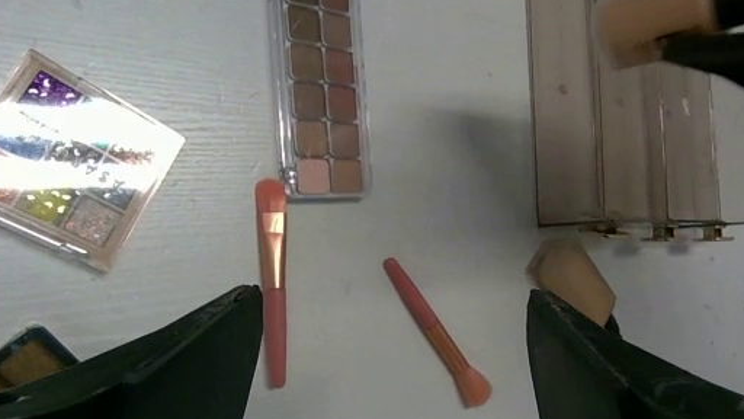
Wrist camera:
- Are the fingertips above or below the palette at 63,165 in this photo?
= below
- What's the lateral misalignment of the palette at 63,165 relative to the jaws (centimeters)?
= 14.5 left
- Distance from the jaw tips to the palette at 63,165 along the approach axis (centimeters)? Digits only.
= 9.4
